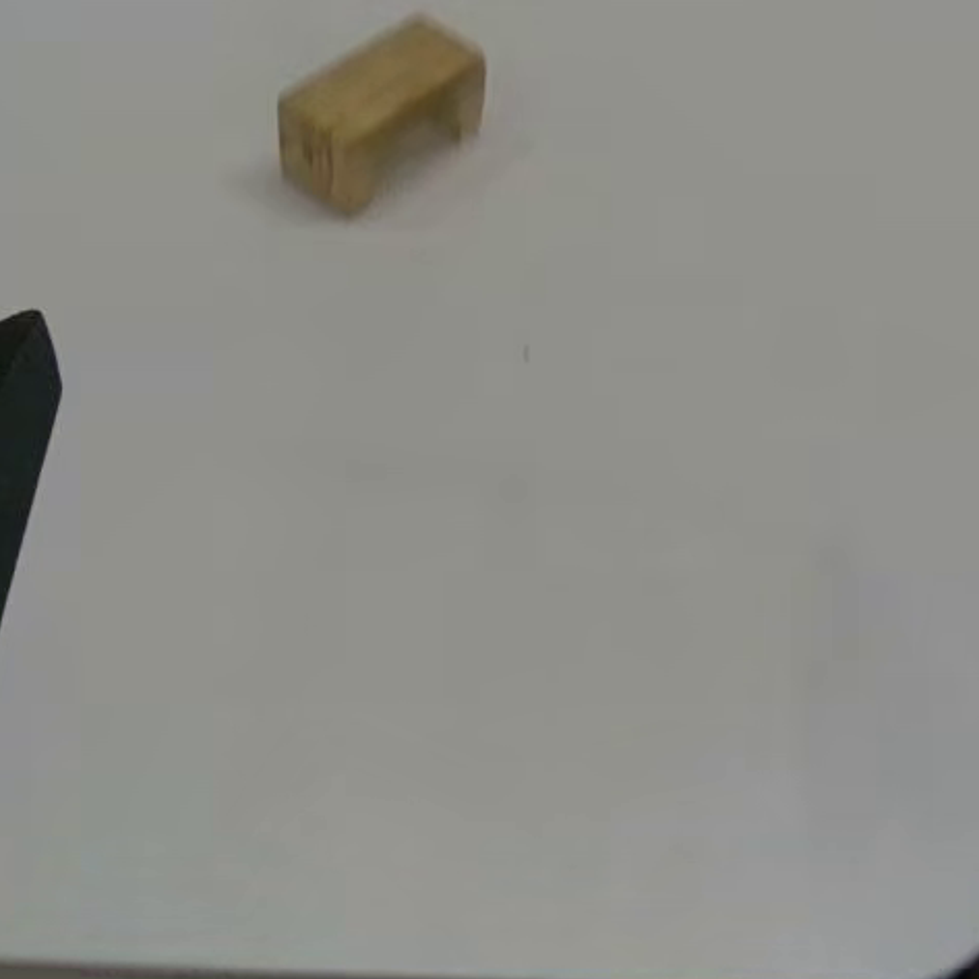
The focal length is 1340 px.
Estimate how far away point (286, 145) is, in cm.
39.5
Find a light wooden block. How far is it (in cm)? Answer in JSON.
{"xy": [408, 81], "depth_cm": 39.4}
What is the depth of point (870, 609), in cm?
32.4
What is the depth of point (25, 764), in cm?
28.6
